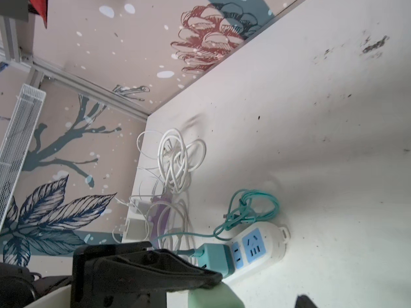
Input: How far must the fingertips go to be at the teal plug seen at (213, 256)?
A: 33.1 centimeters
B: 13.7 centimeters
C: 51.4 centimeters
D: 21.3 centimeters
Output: D
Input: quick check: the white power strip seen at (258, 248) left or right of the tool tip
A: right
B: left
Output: A
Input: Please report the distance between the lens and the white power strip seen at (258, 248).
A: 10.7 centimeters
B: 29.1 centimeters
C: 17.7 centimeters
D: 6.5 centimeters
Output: B
